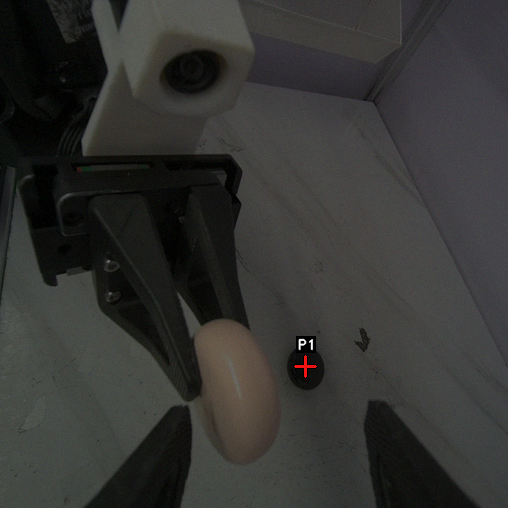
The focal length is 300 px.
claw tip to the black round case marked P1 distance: 29.5cm
